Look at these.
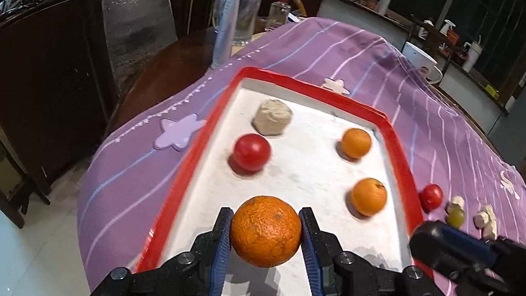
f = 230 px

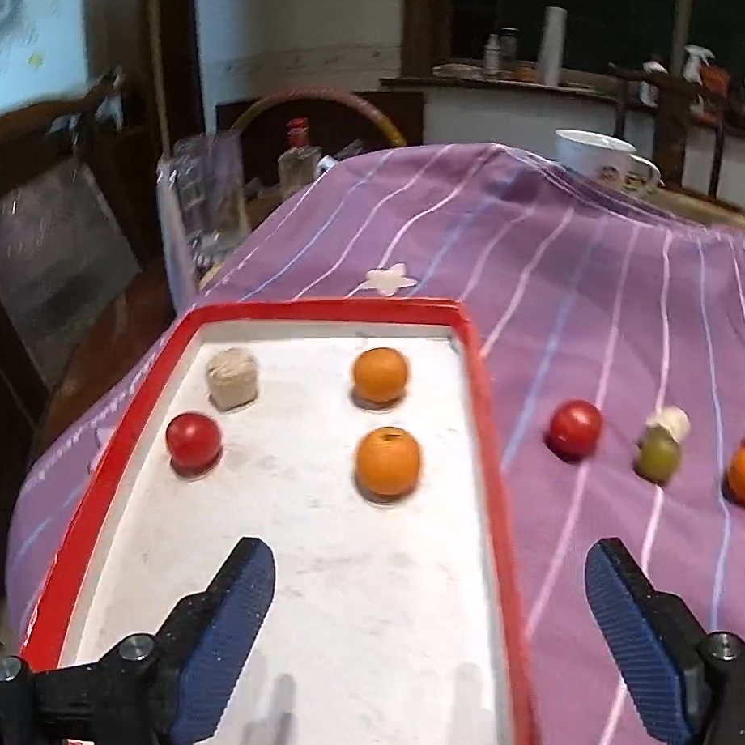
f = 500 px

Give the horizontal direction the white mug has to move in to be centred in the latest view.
Left.

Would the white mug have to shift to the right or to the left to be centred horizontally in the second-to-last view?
Left.

